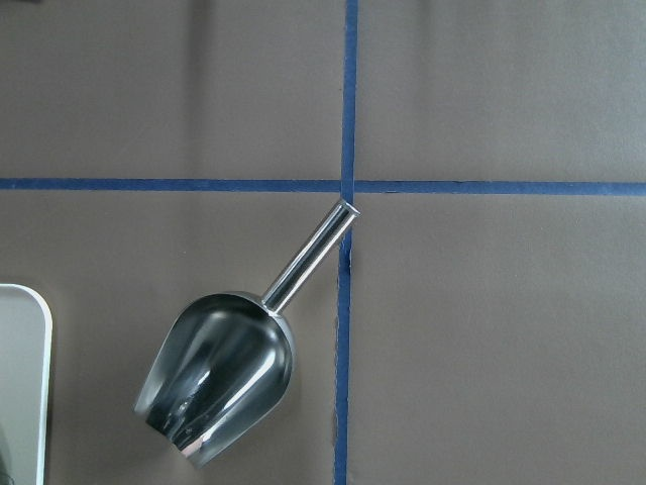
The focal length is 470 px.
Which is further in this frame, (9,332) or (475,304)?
(9,332)

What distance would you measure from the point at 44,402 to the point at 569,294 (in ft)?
1.425

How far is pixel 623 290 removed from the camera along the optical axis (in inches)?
14.21

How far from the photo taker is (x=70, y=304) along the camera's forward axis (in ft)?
1.298

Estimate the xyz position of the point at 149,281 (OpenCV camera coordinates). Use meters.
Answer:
(-0.146, 0.034, 0.392)

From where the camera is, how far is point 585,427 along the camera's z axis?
0.358 metres

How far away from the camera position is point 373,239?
0.378m

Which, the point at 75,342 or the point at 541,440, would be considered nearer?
the point at 541,440

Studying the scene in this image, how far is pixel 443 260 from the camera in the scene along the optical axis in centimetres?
37.3

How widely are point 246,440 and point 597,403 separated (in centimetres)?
27.6

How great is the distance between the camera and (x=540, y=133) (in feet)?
1.219

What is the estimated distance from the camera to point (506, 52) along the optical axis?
0.377m

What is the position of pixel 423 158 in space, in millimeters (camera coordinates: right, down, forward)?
(80, -67, 378)

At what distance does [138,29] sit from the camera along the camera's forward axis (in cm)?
40.3

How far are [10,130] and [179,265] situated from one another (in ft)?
0.637

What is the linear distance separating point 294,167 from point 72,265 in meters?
0.207

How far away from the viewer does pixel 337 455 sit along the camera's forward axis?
0.371 metres

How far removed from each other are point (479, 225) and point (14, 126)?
1.336 feet

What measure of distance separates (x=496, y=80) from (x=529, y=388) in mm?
245

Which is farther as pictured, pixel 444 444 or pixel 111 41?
pixel 111 41

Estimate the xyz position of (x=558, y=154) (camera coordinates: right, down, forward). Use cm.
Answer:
(18.6, -6.9, 37.0)
